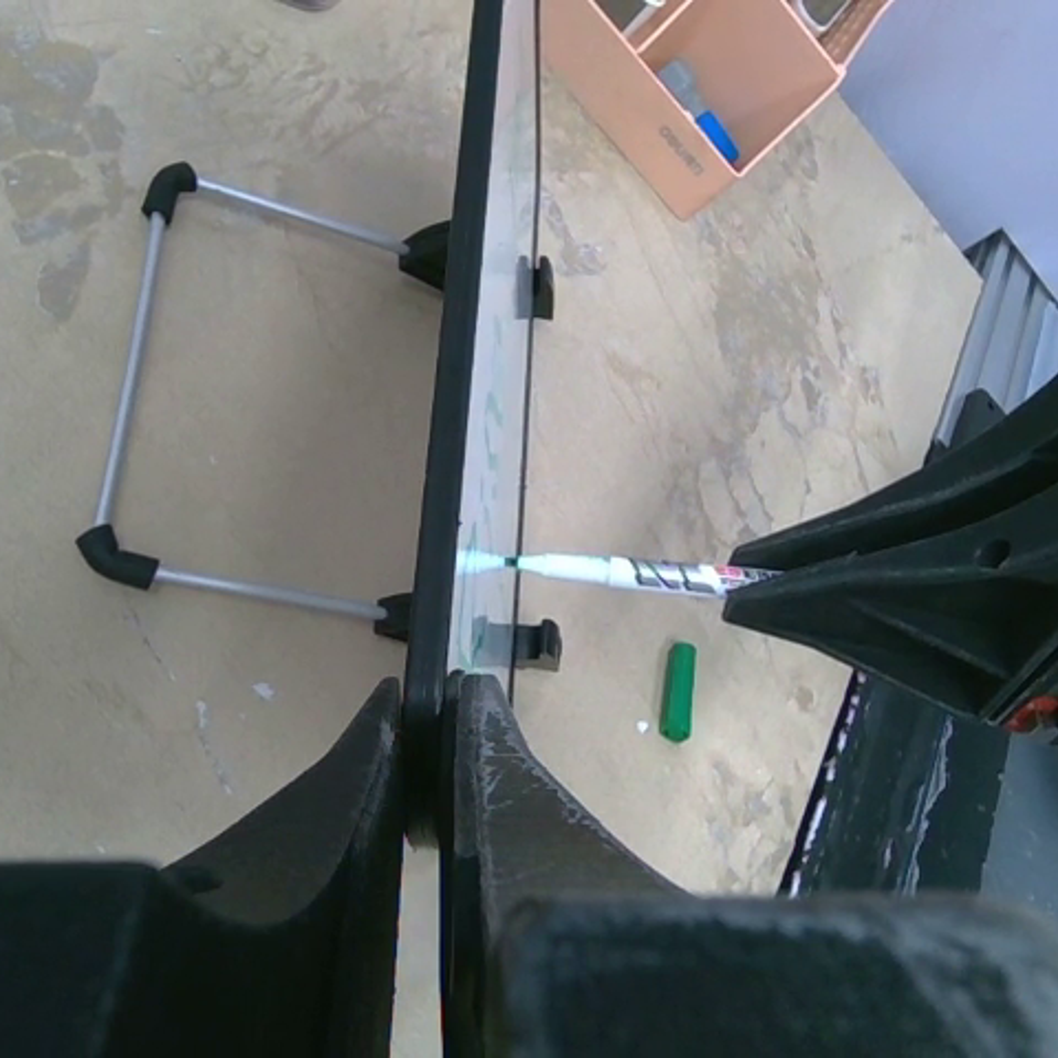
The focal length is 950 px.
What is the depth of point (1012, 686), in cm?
25.8
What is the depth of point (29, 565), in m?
0.283
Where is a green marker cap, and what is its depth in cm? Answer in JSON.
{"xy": [675, 691], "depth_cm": 40.6}
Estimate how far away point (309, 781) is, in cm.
10.1
